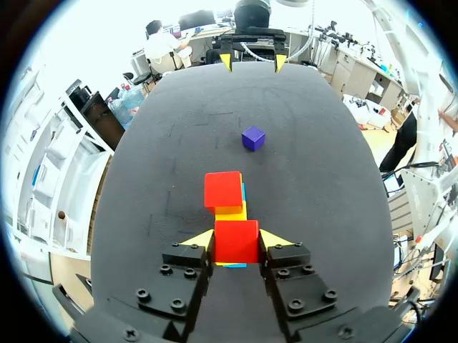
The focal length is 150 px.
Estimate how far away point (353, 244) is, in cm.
18.2
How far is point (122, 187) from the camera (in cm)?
26.5
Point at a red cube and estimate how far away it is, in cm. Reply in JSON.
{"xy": [236, 236], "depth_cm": 9.7}
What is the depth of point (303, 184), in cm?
24.5
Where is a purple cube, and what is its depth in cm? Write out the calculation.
Position in the image: (253, 137)
Endpoints: (244, 146), (261, 130)
Size in pixels = √((261 − 244)² + (146 − 130)²) = 23 px
Physical size ≈ 4.3 cm
Distance from the camera = focal length × physical size / size in pixels = 150 × 4.3 / 23 = 28.0 cm
